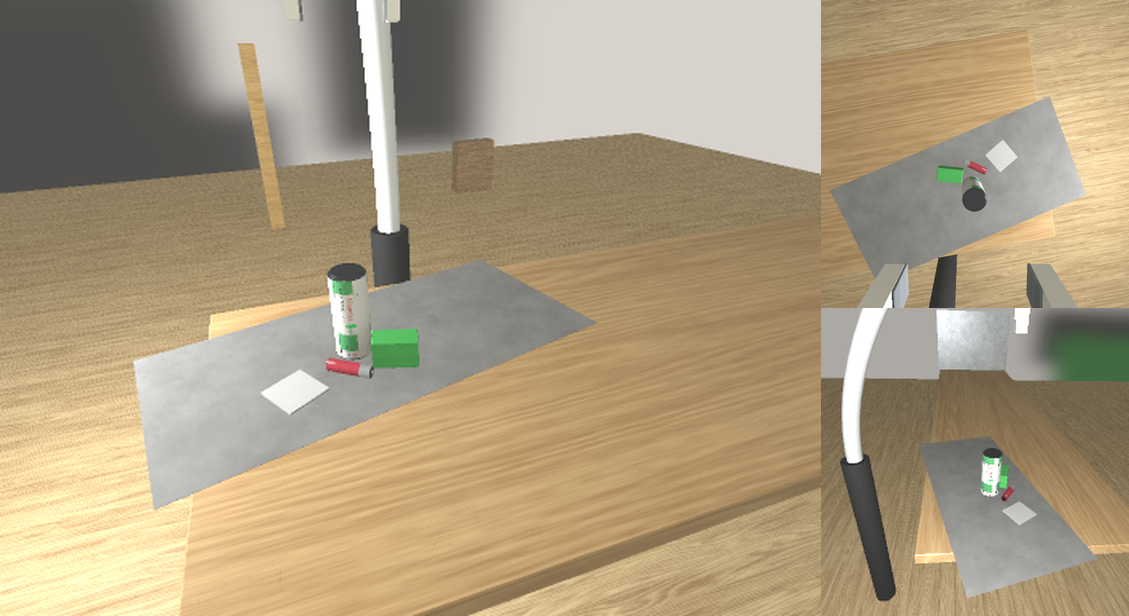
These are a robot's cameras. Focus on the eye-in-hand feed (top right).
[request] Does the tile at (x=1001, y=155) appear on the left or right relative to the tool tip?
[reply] Right
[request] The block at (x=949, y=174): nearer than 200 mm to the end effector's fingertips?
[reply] No
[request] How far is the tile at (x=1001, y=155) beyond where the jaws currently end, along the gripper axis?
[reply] ~41.9 cm
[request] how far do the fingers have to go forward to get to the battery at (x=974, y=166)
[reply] ~40.2 cm
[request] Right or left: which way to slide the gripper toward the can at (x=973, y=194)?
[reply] Right
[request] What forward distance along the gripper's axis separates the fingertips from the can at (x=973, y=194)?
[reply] ~28.6 cm
